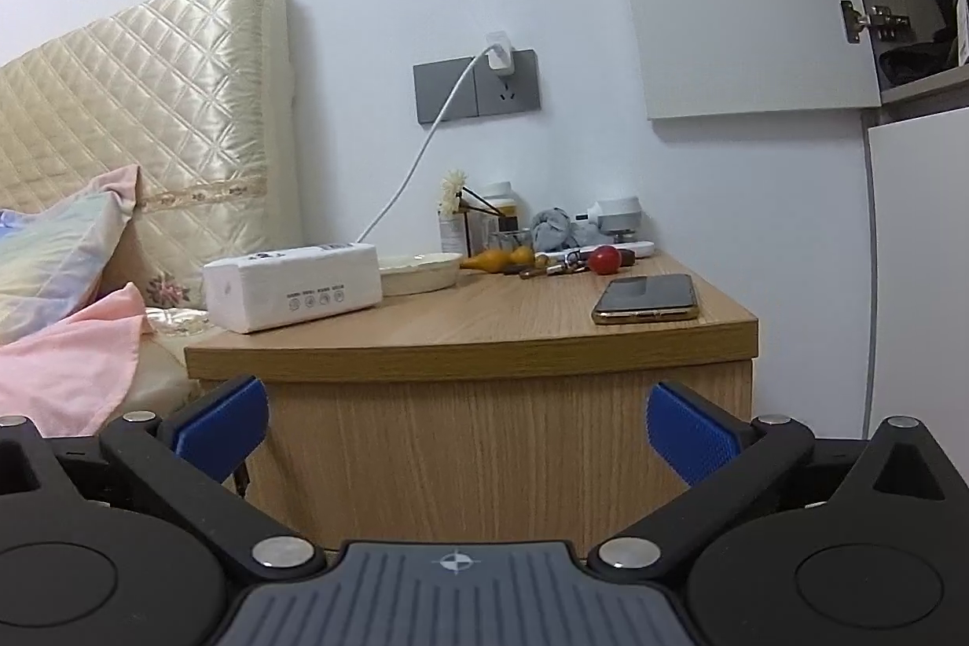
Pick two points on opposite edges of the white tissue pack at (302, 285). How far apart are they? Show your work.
True span: about 15.7 cm
Edges: (205, 301), (380, 273)
Span in the image = sqrt((380 - 205)^2 + (301 - 273)^2) = 177 px
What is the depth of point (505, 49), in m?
0.721
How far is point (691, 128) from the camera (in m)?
0.728
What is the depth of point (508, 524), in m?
0.364
